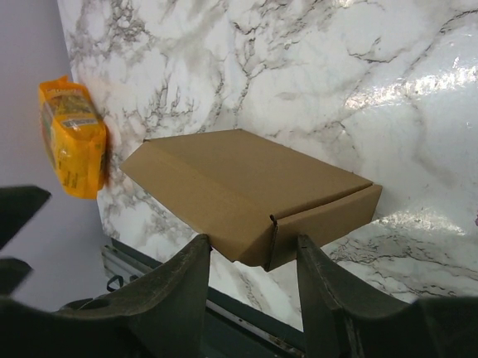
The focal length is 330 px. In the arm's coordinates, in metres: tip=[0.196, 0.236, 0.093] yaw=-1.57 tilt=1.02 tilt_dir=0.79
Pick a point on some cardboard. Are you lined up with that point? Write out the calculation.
Cardboard: pixel (247, 191)
Going straight down, the gripper lands at: (254, 243)
Offset right in the image: about -0.011 m
Offset up in the image: about 0.022 m
Image right, in the arm's axes = (cos(yaw), sin(yaw)) = (cos(-1.57), sin(-1.57)) = (0.001, -1.000)
Image up, in the arm's axes = (-sin(yaw), cos(yaw)) = (1.000, 0.001)
Move = offset right * image right + offset up * image up = -0.011 * (0.001, -1.000) + 0.022 * (1.000, 0.001) = (0.022, 0.011) m
Target = tip + move = (0.196, 0.236) + (0.022, 0.011) = (0.218, 0.247) m
Distance to move = sqrt(0.022^2 + 0.011^2) = 0.025 m
Lined up (within 0.02 m)? 0.025 >= 0.02, so no
